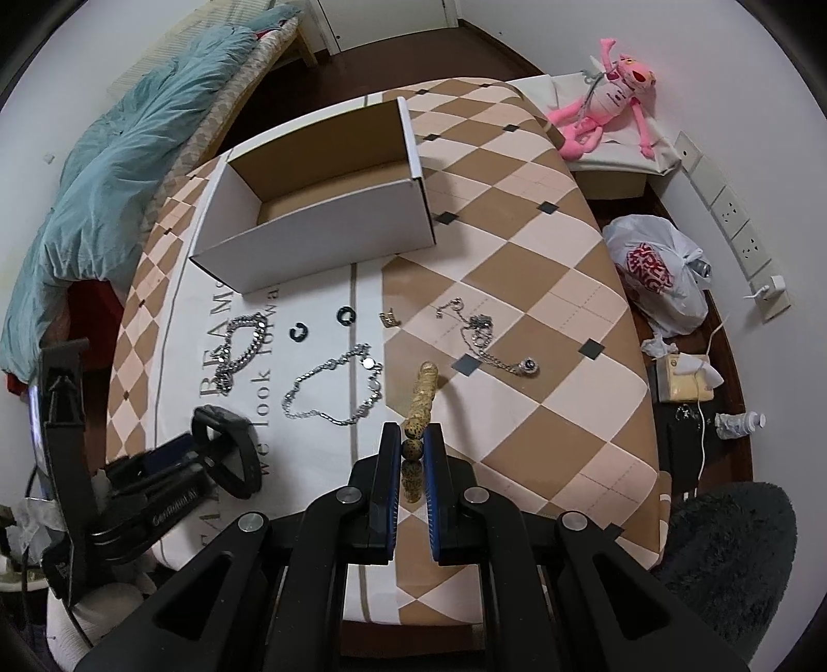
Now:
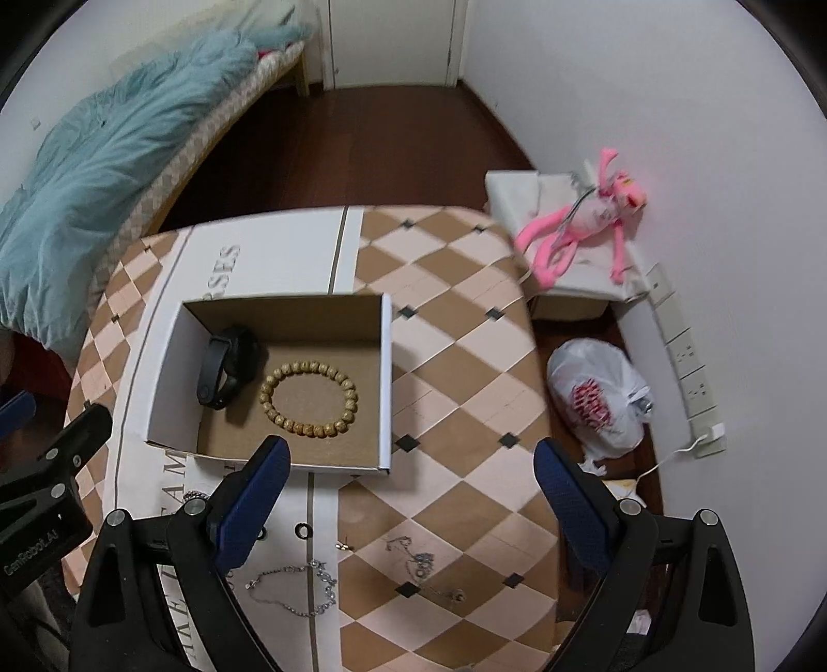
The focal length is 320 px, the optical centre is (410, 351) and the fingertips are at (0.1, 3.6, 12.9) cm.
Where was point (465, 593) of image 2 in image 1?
[536, 362]
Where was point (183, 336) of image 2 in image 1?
[229, 184]
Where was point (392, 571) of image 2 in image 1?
[446, 343]
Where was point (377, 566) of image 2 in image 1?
[428, 339]
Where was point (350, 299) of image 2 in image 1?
[371, 110]
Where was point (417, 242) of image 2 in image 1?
[433, 99]
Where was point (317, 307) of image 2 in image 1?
[345, 127]
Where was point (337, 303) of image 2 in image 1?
[361, 118]
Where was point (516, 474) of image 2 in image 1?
[563, 234]
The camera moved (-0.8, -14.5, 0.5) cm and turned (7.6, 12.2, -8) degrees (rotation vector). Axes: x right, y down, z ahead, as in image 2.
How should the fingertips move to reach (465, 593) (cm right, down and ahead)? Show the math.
In image 1: (536, 362)
Lens distortion: too large to triangulate
Depth by eye ≈ 19.2 cm
Right of the camera ≈ 4.2 cm
Down from the camera ≈ 18.7 cm
From the fingertips = (right, down, depth) - fingertips = (4.2, 18.7, 19.2) - (0.1, 3.6, 12.9) = (4.1, 15.1, 6.3) cm
Between the fingers? no
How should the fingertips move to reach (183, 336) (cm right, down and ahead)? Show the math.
In image 1: (229, 184)
Lens distortion: too large to triangulate
Depth by eye ≈ 21.6 cm
Right of the camera ≈ -18.9 cm
Down from the camera ≈ -1.2 cm
From the fingertips = (right, down, depth) - fingertips = (-18.9, -1.2, 21.6) - (0.1, 3.6, 12.9) = (-19.0, -4.8, 8.7) cm
Between the fingers? no
